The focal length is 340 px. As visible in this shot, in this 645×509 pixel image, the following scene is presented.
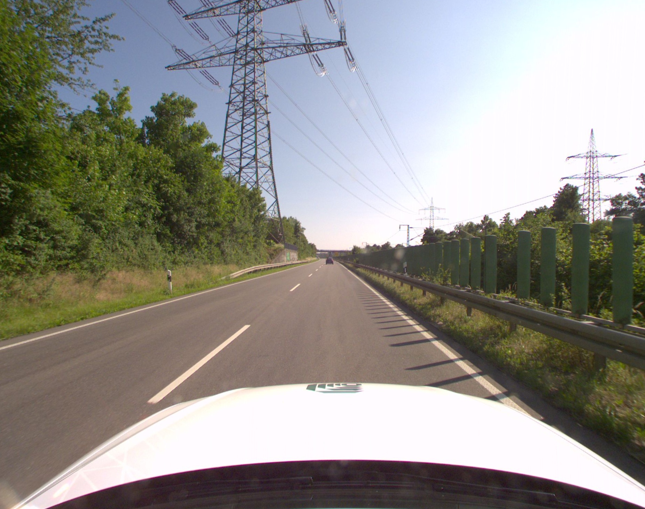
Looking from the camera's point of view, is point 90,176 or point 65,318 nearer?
point 65,318

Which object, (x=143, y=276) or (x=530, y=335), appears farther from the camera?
(x=143, y=276)

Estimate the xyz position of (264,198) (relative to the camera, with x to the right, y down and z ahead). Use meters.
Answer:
(-8.51, -8.11, 50.19)

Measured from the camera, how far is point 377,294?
45.1ft

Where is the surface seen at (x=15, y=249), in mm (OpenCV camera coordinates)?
(-10272, -152, 11516)

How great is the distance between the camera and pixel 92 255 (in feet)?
45.2

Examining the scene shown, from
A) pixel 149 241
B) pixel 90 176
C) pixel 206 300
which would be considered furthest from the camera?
pixel 149 241

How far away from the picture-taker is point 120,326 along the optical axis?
7678 mm

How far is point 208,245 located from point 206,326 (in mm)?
20551

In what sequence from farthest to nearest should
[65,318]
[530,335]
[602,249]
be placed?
1. [65,318]
2. [602,249]
3. [530,335]

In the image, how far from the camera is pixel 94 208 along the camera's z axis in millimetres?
14782

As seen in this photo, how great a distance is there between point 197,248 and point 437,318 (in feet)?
69.6

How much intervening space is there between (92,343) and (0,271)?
23.4 ft

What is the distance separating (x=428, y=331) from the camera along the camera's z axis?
6898 mm

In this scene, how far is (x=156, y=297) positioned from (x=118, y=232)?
20.3 feet

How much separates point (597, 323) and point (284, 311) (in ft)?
23.2

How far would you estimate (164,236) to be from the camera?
20782 mm

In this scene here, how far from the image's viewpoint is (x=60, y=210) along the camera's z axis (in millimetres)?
12630

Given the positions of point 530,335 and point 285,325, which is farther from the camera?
point 285,325

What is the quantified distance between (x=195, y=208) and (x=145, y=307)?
13874 mm

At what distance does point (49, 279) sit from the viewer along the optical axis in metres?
11.7

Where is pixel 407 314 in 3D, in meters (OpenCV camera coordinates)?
(2.25, 1.57, 8.85)

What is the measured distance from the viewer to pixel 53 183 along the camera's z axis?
40.8 feet
